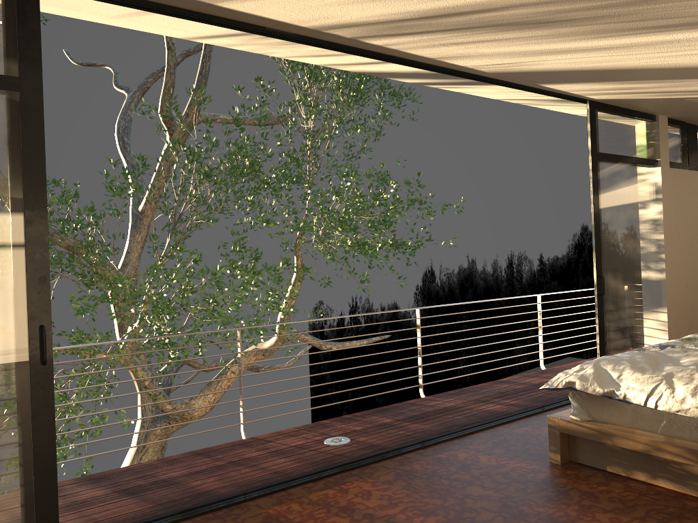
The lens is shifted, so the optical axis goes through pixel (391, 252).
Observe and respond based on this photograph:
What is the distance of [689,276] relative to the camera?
5.99m

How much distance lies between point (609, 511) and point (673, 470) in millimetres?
452

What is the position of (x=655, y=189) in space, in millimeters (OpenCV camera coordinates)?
(2499, -595, 5697)

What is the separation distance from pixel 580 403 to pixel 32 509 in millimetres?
2734

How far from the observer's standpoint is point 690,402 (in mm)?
2907

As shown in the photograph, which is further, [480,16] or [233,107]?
[233,107]

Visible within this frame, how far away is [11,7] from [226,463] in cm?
265

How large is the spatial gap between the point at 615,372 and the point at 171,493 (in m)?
2.49

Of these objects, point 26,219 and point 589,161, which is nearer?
point 26,219

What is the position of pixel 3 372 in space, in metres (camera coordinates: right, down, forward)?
(-1.59, 0.49, 2.47)

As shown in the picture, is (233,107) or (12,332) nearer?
(12,332)

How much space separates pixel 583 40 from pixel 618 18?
0.42m

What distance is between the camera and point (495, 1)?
8.36 ft

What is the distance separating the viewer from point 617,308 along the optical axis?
5.25 metres

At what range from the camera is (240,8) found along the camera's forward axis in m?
2.90

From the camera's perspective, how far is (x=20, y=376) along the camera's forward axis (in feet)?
8.23

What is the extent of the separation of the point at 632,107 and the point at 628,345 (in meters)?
2.12

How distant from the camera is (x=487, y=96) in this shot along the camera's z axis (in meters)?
5.34

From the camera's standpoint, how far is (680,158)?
6017 millimetres

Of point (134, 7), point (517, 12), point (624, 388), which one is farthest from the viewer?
point (624, 388)

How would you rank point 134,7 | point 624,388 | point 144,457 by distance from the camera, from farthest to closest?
point 144,457 → point 624,388 → point 134,7

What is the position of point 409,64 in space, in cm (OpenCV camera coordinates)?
(12, -123, 395)

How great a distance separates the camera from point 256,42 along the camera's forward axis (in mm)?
3677
